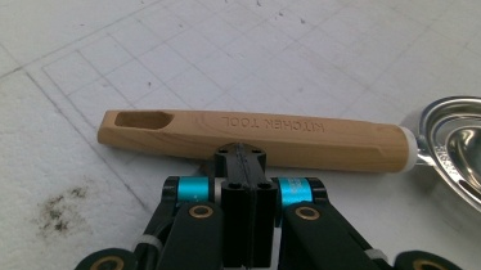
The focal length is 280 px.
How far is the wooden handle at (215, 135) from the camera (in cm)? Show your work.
Actual span ≈ 12.5 cm
Edge pixels: (101, 127), (413, 150)
Apparent span = √((413 − 101)² + (150 − 127)²) = 313 px
Distance = focal length × actual span ÷ apparent span = 280 × 12.5 ÷ 313 = 11.2 cm
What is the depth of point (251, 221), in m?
0.073
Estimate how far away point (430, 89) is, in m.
0.151
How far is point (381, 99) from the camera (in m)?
0.144
